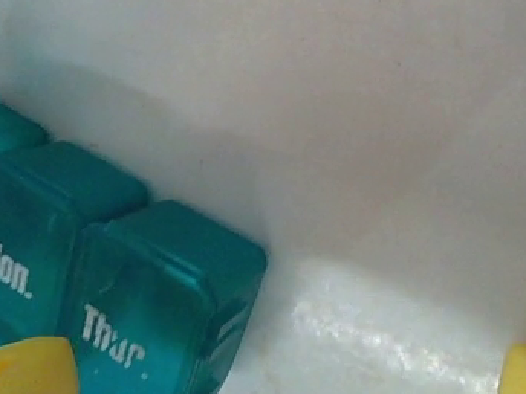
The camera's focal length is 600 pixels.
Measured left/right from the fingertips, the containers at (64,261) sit 39 millimeters to the left.
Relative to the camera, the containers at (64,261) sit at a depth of 105 millimeters.
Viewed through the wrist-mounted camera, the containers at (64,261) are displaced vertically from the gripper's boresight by 8 millimeters up.
